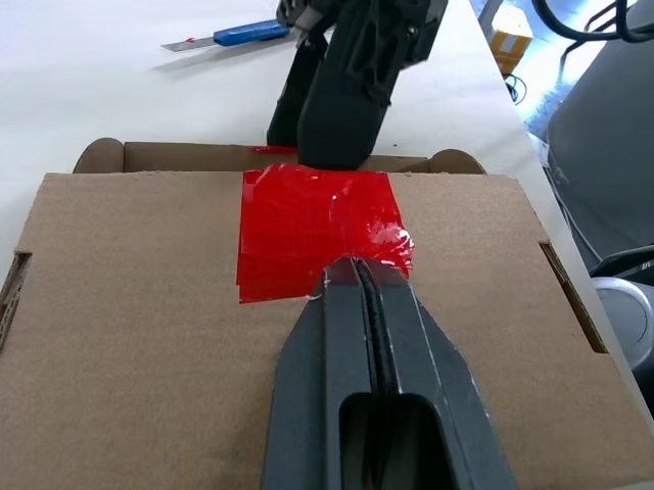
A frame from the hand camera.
> Give the depth of the spot at [233, 157] relative to the camera. (in centimeters) Roughly is fine.
approx. 18 centimeters
> So how far away from us is the blue cutter near [232, 36] in this picture, in centimeters? Roughly is fine.
approx. 27 centimeters
> how much further back is the spot at [348, 76] compared to the spot at [78, 358]
(in centimeters) Roughly is fine.
approx. 5 centimeters
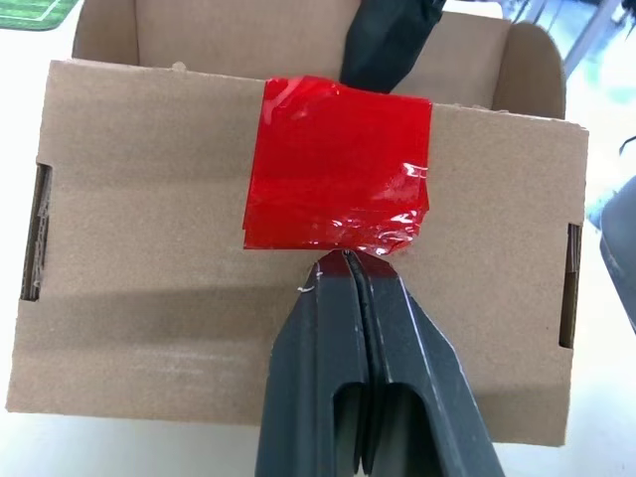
> Give the depth of the red tape near [340, 165] relative to the camera. (in centimeters) Roughly is fine.
approx. 10 centimeters
> So how far away from us is the spot at [98, 185] in this picture, in centimeters? Roughly is fine.
approx. 10 centimeters
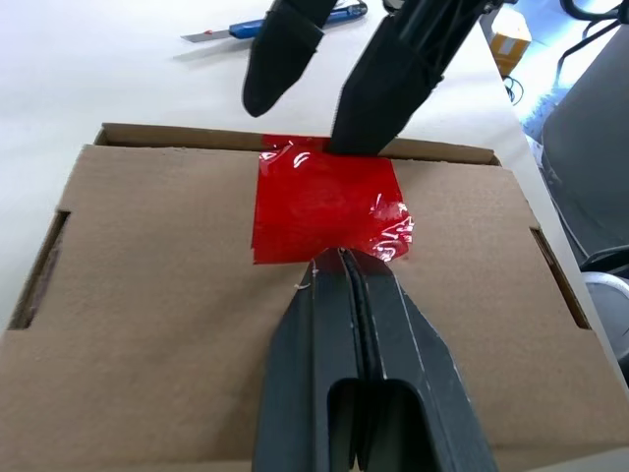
> Give the depth of the slim blue cutter near [247, 29] relative to the camera. (in centimeters) Roughly is fine.
approx. 26 centimeters
> So how far away from us is the spot at [359, 236] in this picture, in centimeters? Roughly is fine.
approx. 11 centimeters
